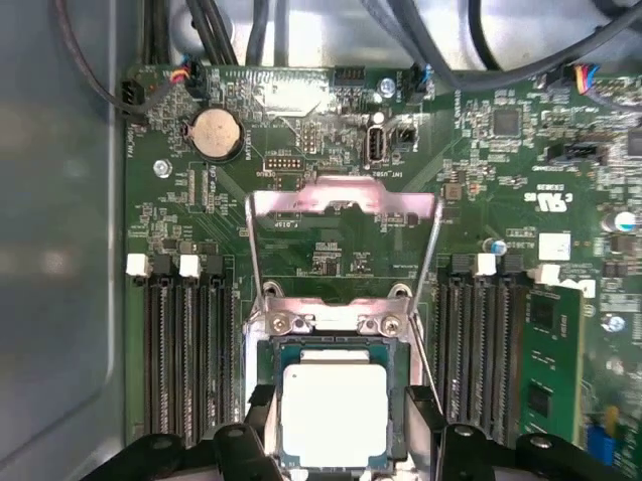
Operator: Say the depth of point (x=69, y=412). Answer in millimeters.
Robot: ~137 mm
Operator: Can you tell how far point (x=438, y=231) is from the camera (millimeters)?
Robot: ~170 mm
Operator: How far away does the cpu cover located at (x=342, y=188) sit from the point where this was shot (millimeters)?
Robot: ~170 mm
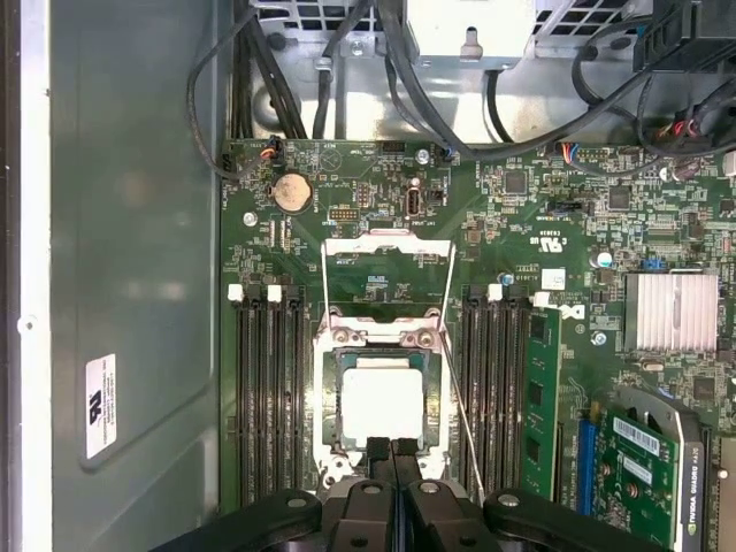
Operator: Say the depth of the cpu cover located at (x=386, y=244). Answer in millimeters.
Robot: ~252 mm
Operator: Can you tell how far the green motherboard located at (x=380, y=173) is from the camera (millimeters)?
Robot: ~251 mm
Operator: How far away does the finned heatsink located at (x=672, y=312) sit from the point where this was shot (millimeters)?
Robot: ~244 mm
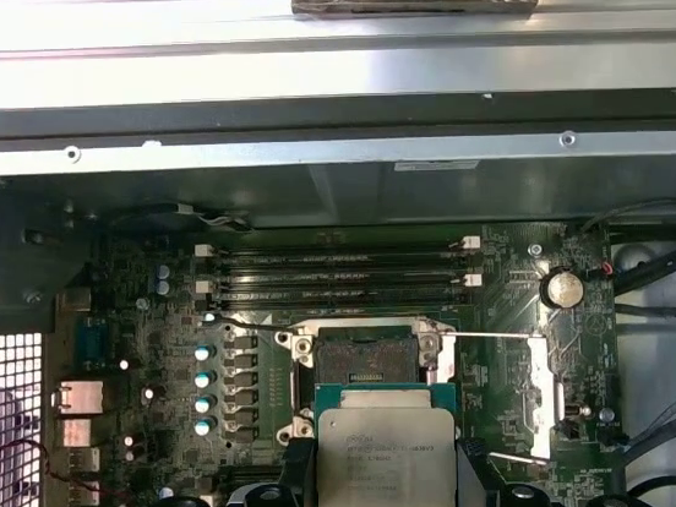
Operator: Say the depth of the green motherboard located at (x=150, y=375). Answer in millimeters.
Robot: ~280 mm
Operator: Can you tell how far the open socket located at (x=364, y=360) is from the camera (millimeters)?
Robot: ~271 mm
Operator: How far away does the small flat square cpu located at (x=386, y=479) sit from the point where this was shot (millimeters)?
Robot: ~147 mm
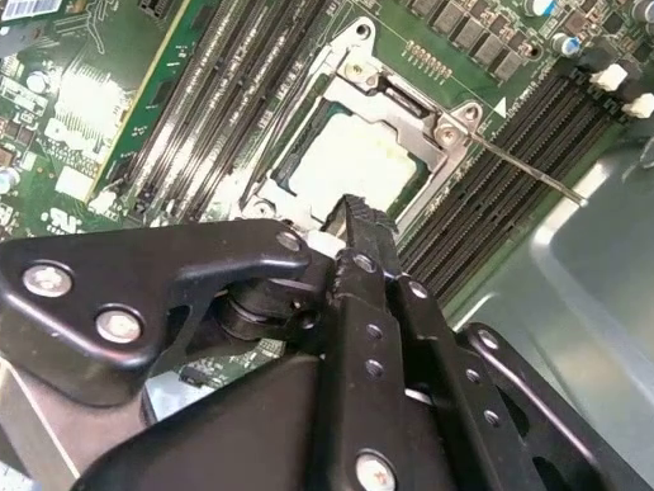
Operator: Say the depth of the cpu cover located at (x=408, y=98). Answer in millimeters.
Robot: ~201 mm
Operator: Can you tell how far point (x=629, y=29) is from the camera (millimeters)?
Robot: ~198 mm
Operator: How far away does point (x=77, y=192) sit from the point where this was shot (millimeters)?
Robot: ~212 mm
